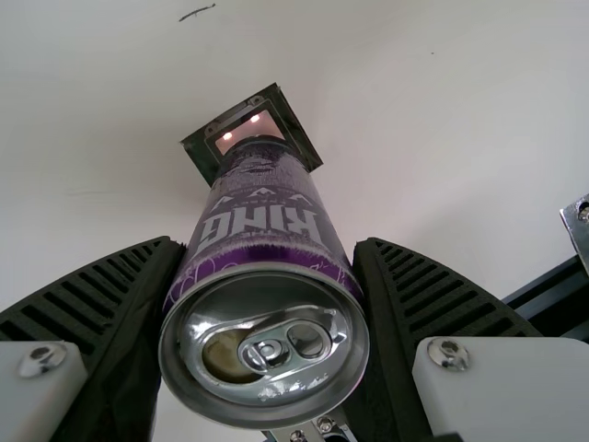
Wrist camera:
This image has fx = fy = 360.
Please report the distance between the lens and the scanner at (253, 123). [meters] 0.225
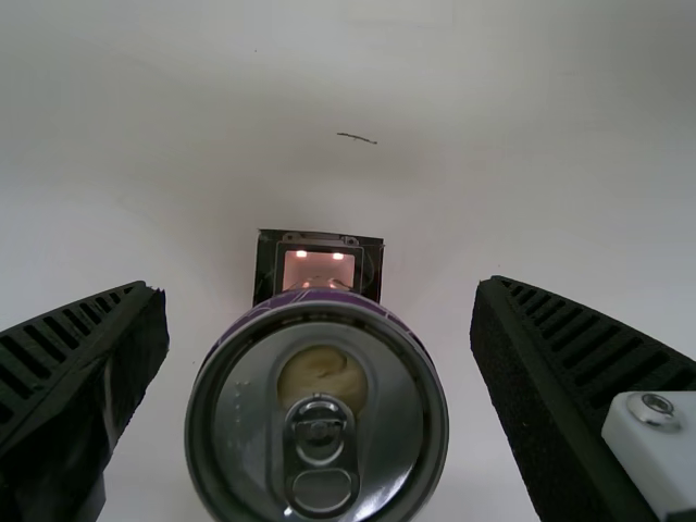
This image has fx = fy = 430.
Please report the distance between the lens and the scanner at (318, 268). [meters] 0.240
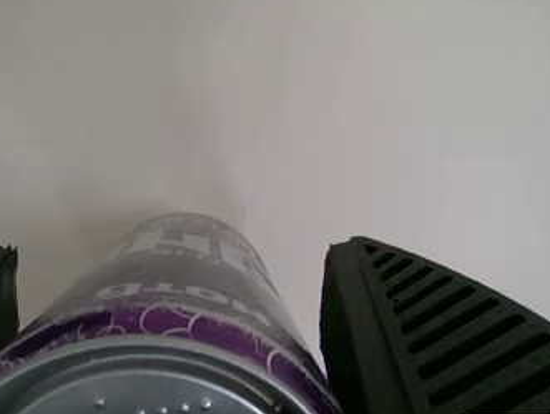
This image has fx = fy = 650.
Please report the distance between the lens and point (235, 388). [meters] 0.084
